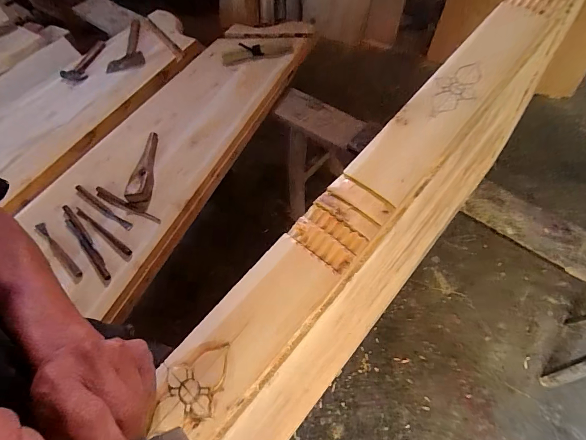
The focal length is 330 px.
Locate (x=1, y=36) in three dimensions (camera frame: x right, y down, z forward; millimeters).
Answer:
(-1543, -969, 1746)

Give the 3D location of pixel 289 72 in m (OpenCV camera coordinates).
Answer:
(-0.014, -0.612, 1.370)

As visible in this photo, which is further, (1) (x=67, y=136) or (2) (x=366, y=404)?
(1) (x=67, y=136)

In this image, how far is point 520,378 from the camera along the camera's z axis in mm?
1230

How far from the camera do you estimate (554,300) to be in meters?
1.38

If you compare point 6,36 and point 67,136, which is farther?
point 6,36

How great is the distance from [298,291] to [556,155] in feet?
6.55

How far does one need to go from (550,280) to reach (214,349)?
1.65m

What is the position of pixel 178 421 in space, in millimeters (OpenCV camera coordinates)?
(-96, 169, 277)

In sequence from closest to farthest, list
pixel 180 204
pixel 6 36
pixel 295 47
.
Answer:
1. pixel 180 204
2. pixel 295 47
3. pixel 6 36

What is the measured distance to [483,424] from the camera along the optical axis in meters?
1.15

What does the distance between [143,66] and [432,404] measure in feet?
5.80

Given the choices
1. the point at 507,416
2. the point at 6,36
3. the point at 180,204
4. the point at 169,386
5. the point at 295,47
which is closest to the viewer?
the point at 169,386

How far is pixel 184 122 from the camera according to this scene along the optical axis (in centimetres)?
129.2

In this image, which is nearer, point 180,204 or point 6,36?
point 180,204

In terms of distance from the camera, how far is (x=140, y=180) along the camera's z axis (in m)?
1.02

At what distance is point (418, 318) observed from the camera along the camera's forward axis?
135.4cm

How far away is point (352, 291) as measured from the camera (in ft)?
1.30

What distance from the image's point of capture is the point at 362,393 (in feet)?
3.97

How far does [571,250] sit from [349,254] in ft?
3.00

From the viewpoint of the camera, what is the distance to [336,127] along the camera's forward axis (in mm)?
1258

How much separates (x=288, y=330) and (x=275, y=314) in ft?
0.06

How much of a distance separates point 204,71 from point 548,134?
1798 millimetres
